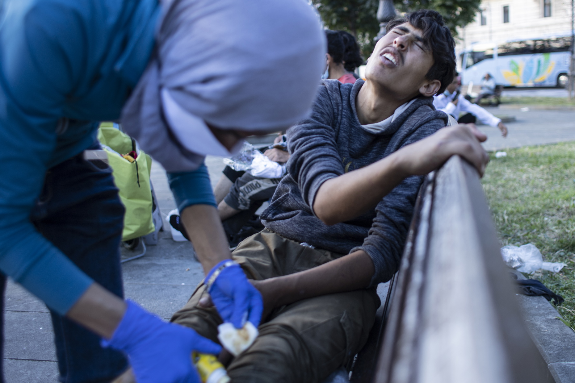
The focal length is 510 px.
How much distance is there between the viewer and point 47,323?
286cm

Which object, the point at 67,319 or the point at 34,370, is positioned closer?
the point at 67,319

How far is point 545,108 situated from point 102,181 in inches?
809

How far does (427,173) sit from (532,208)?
141 inches

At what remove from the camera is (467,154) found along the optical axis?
1.40 metres

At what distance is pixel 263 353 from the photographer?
4.43 feet

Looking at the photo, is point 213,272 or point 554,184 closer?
point 213,272

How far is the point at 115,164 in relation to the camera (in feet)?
12.2

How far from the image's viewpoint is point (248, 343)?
53.7 inches

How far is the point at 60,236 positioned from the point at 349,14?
14.5 meters

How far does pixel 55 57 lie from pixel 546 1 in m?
45.7

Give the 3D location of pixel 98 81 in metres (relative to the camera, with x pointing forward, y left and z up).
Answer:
(1.05, 0.39, 0.23)

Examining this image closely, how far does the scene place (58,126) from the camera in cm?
118

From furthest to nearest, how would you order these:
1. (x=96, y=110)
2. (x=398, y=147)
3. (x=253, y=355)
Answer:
(x=398, y=147), (x=253, y=355), (x=96, y=110)

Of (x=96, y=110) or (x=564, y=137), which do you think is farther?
(x=564, y=137)

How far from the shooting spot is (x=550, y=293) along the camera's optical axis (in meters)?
2.86

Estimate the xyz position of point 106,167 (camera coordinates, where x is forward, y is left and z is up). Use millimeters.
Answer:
(1667, 595, 80)

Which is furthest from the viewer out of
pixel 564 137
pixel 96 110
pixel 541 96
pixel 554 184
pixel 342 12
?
pixel 541 96

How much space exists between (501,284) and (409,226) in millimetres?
1125

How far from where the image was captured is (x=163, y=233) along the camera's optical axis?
4.80 meters

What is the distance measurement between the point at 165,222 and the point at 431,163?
3770mm

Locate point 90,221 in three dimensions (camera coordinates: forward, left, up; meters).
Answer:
(1.52, 0.59, -0.09)

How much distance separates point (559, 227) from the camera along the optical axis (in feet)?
13.4
